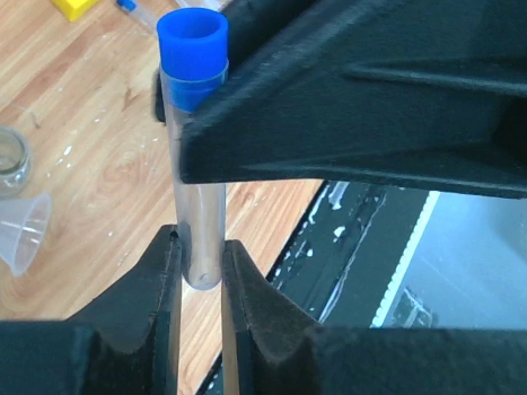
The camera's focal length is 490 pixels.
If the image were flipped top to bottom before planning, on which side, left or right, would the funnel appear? left
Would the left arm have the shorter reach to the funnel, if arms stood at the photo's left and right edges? yes
